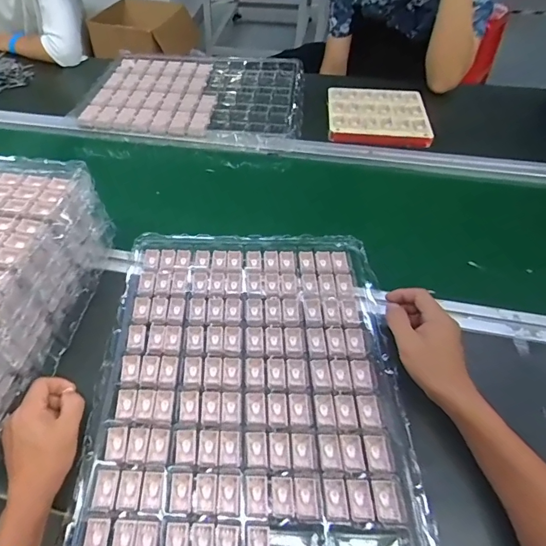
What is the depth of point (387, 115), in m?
0.830
